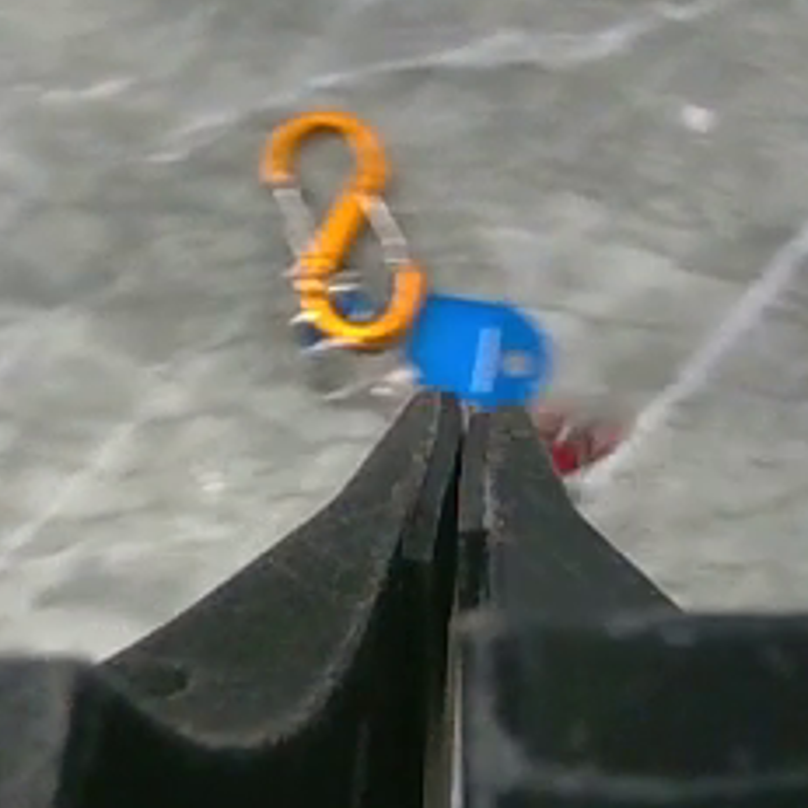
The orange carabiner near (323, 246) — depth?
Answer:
27.5 centimetres.
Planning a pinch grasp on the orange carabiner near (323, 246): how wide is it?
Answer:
2.1 centimetres.
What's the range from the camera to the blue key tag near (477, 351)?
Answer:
27.4 centimetres.
